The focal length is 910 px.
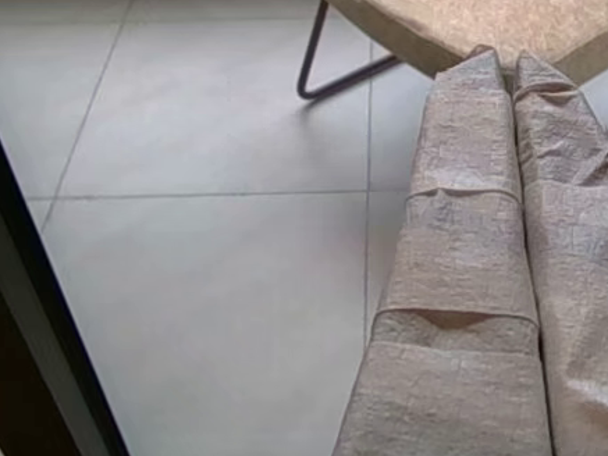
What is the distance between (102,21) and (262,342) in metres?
1.015

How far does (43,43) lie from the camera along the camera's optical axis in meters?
2.119

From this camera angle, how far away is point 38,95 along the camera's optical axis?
2.000 m

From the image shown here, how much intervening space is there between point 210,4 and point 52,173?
60.1 cm

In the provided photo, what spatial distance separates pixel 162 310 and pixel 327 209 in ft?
1.145

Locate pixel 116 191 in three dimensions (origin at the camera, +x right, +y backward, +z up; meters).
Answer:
(-0.346, -1.779, 0.070)

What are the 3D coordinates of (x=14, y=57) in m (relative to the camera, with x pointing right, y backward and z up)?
(-0.634, -2.088, 0.380)

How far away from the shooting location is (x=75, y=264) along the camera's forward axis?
1.662 m

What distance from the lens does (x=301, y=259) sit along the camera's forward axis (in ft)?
5.316

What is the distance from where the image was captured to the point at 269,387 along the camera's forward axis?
4.754 feet

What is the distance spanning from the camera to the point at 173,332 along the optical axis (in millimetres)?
1543

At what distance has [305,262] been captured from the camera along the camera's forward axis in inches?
63.54

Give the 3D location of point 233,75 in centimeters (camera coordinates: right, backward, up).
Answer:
(-14.6, -198.2, 32.8)

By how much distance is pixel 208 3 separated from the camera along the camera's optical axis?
2.169 meters

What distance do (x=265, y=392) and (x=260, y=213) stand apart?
38.1 cm

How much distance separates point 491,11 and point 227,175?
2.080 ft

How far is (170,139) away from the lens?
1.862 metres
